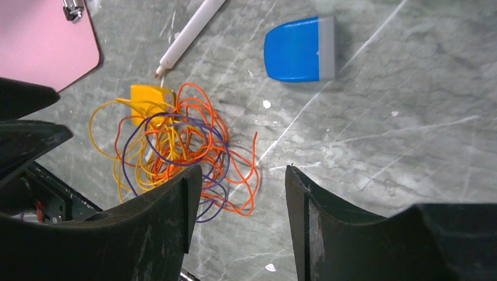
- Against the blue eraser located at (299, 42), is the white marker located at (199, 17) positioned right or left in this shot?
(a) right
(b) left
- b
- Looking at this image, which object is farther from the gripper's fingertips: the pink clipboard located at (48, 49) or the small yellow block located at (145, 93)?
(a) the small yellow block
(b) the pink clipboard
- b
- The blue eraser located at (299, 42) is where the pink clipboard located at (48, 49) needs to go. Does it have to move closer to the camera or farther from the camera?
(a) farther
(b) closer
- b
- Considering only the image's vertical axis, to reach the small yellow block located at (145, 93), which way does the blue eraser located at (299, 42) need to move?
(a) up
(b) down
- b
